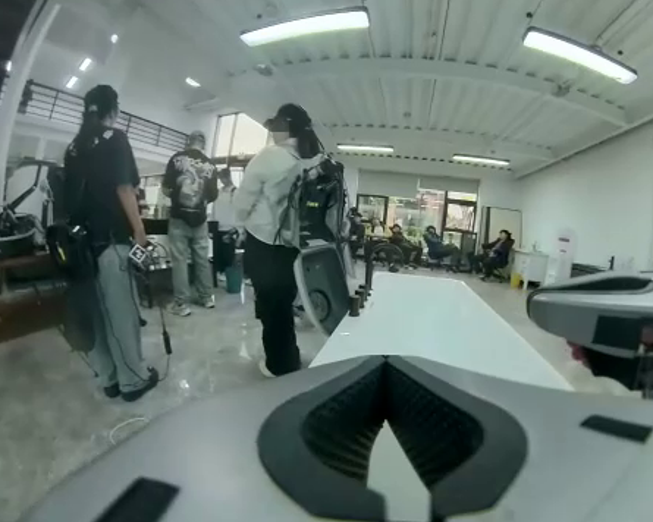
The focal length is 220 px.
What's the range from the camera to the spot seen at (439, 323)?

~0.89m

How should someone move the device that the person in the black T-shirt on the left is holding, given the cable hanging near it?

Gently, without snagging the cable.

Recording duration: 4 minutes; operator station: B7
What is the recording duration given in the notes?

The recording duration is 4 minutes.

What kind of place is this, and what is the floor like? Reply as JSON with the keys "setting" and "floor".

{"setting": "large indoor workspace", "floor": "shiny grey"}

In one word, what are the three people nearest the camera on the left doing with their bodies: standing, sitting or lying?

Standing

